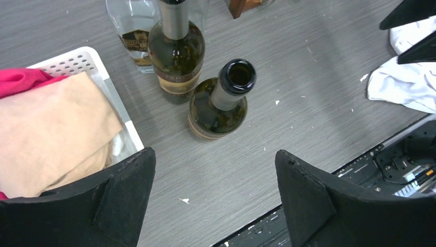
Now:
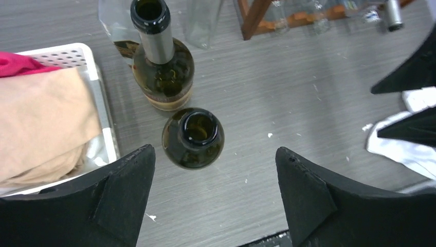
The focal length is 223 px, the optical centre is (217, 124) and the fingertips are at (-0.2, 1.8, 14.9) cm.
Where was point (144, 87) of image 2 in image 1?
[162, 68]
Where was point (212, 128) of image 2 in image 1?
[251, 74]
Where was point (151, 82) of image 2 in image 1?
[169, 62]
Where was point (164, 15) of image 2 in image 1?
out of view
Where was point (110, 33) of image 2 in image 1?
[118, 26]
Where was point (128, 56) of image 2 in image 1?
[135, 48]
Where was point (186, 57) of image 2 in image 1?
[196, 33]
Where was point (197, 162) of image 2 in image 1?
[226, 126]
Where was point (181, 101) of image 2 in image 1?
[194, 81]
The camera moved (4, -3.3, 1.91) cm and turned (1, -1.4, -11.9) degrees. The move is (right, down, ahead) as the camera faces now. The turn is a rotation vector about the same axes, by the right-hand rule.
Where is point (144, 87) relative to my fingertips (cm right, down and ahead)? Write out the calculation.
In image 1: (162, 68)
Lens distortion: small
Without the rotation = (162, 68) rotated by (-1, 1.4, 11.9) degrees = (180, 63)
Disparity in x = 180 − 144 = 36 px
Pixels from centre = 180 − 217 = -37 px
Depth = (focal length × move right − pixels from centre × move ahead) / disparity = (223 × 4 − (-37) × 1.91) / 36 = (892 − (-70.67)) / 36 = 962.67 / 36 = 26.7 cm
Right of the camera ≈ -8.8 cm
Down from the camera ≈ -4.6 cm
From the fingertips = (right, down, depth) − fingertips = (-8.8, -4.6, 26.7) − (-0.2, 1.8, 14.9) = (-8.6, -6.4, 11.8) cm
Would closing now pinch that exact spot? no
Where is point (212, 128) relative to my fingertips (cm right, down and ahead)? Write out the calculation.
In image 1: (251, 74)
Lens distortion: small
Without the rotation = (251, 74) rotated by (-1, 1.4, 11.9) degrees = (266, 86)
Disparity in x = 266 − 212 = 54 px
Pixels from centre = 266 − 217 = 49 px
Depth = (focal length × move right − pixels from centre × move ahead) / disparity = (223 × 4 − 49 × 1.91) / 54 = (892 − 93.59) / 54 = 798.41 / 54 = 14.8 cm
Right of the camera = (x − centre x) × depth / focal length = (212 − 217) × 14.8 / 223 = -0.3 cm
Down from the camera = (y − centre y) × depth / focal length = (128 − 124) × 14.8 / 223 = 0.3 cm
From the fingertips = (right, down, depth) − fingertips = (-0.3, 0.3, 14.8) − (-0.2, 1.8, 14.9) = (-0.1, -1.5, -0.1) cm
Would closing now pinch that exact spot? maybe
